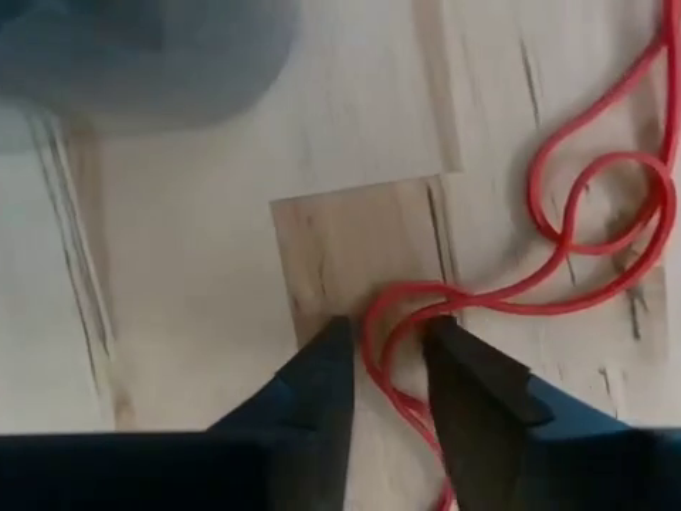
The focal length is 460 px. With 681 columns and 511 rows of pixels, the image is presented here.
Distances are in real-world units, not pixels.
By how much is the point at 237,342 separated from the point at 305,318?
0.056ft

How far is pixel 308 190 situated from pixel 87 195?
1.93 inches

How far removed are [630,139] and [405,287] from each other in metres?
0.058

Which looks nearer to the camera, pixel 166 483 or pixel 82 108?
pixel 166 483

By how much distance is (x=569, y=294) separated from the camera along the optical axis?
0.103 metres

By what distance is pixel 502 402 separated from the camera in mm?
64

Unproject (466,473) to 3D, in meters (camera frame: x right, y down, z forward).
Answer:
(0.021, 0.037, 0.077)

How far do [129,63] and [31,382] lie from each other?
0.078 meters

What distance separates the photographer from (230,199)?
0.102 metres

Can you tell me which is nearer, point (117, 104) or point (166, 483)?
point (166, 483)

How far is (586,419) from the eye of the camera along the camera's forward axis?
5.9 centimetres

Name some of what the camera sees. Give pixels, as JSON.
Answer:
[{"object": "red rubber band", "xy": [556, 270]}]

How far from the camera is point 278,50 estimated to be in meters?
0.096

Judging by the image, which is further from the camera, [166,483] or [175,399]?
[175,399]

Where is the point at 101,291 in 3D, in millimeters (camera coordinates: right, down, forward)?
(-55, 8, 107)

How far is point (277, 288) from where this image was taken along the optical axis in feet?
0.347

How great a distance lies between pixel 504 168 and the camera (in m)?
0.099

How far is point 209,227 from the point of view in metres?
0.103
